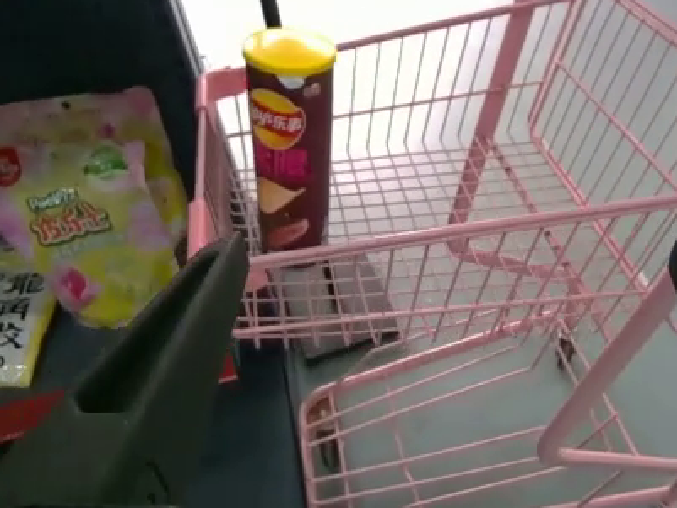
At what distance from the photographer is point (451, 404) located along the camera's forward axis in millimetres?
1093

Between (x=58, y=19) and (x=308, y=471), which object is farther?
(x=308, y=471)

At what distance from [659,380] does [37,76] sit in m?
1.159

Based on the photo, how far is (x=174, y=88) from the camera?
694 mm

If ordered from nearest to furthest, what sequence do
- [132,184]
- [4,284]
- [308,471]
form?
[132,184], [4,284], [308,471]

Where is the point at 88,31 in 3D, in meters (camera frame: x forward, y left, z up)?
(0.649, 0.267, 0.241)

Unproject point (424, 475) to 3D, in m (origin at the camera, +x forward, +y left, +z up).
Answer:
(0.994, -0.157, -0.405)

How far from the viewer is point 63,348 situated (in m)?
0.649

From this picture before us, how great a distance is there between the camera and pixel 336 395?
1.105 meters

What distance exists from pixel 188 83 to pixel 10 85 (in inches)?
7.52

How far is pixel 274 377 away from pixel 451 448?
0.358m

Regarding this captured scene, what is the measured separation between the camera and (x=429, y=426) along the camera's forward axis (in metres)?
1.070

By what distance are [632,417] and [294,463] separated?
655 millimetres

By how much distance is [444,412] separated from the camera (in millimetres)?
1084

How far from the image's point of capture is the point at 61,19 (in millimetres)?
639

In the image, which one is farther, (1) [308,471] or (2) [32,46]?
(1) [308,471]

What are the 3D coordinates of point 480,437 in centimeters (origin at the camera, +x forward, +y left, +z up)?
(104.2, -27.3, -35.7)

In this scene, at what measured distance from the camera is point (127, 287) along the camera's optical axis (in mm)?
628

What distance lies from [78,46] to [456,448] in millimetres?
858

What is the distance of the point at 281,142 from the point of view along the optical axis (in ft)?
1.479

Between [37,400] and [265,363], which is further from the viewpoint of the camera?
[265,363]

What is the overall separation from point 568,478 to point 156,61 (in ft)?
3.067

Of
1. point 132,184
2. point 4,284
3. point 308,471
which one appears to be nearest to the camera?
point 132,184
